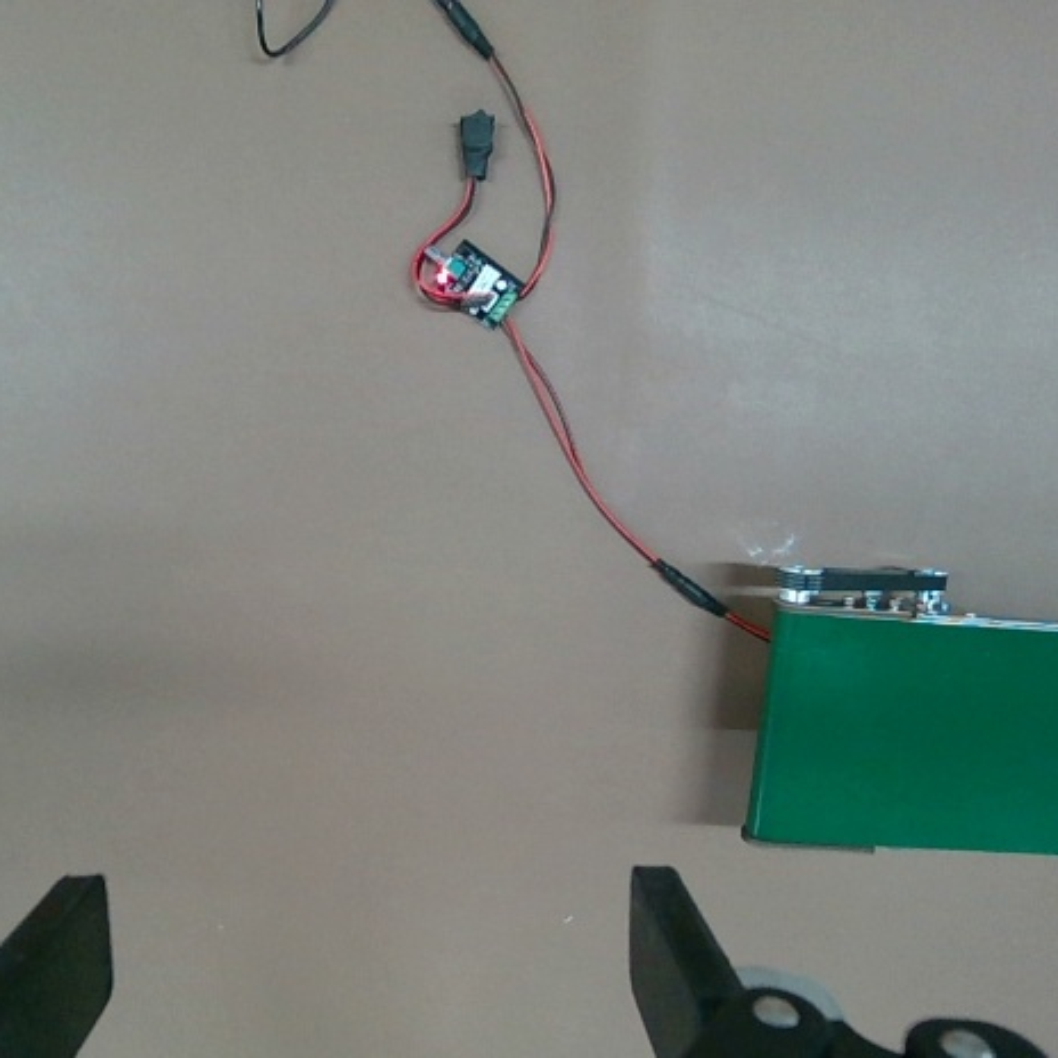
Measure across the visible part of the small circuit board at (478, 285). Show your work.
True span ≈ 4.8 cm
Endpoints: (447, 262), (509, 309)
Apparent span = √((509 - 447)² + (309 - 262)²) = 78 px
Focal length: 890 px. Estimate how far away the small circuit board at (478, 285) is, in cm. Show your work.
Distance = focal length · true span / apparent span = 890 · 4.8 / 78 = 54.8 cm
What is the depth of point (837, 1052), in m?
0.099
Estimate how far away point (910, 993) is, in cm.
65.5
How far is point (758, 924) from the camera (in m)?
0.644
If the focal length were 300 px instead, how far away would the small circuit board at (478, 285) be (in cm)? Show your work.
Distance = focal length · true span / apparent span = 300 · 4.8 / 78 = 18.5 cm
